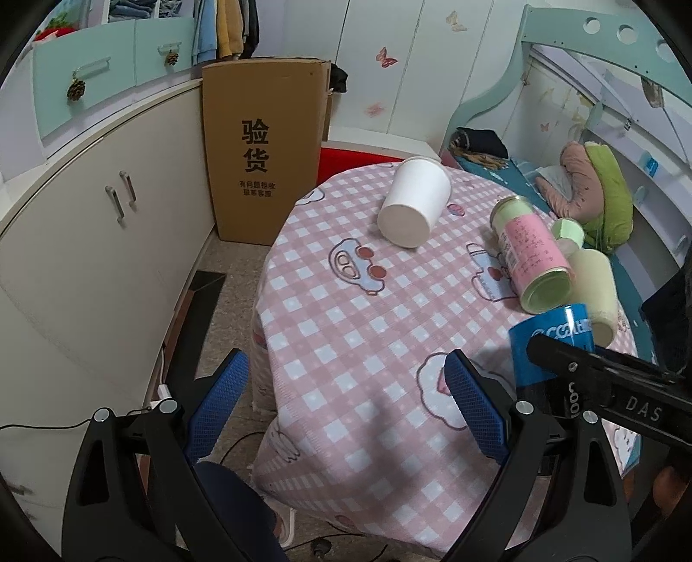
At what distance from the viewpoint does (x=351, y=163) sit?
1249 millimetres

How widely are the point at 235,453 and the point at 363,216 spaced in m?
0.794

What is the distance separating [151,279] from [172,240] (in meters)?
0.180

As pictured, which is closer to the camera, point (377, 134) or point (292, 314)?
point (292, 314)

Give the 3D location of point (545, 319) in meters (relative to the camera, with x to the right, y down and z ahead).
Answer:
(0.128, 0.027, 0.134)

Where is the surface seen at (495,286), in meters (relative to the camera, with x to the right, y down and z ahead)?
(0.157, 0.009, 0.250)

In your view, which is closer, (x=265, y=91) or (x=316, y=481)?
(x=316, y=481)

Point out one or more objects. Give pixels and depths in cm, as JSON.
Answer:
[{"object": "white paper cup", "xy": [415, 201], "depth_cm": 23.1}, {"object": "bed", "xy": [522, 183], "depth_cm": 130.7}, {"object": "cardboard box", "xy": [264, 147], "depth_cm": 86.3}]

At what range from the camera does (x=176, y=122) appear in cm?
60.9

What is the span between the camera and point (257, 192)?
3.297 ft

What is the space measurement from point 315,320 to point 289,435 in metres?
0.085

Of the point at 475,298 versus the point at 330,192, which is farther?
the point at 330,192

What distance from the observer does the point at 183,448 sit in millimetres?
52

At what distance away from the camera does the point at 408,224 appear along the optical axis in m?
0.241

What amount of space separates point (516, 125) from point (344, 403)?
1.994 m

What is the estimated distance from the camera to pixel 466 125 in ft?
4.521

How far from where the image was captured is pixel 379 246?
0.854 ft

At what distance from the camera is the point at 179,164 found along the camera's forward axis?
0.706 m
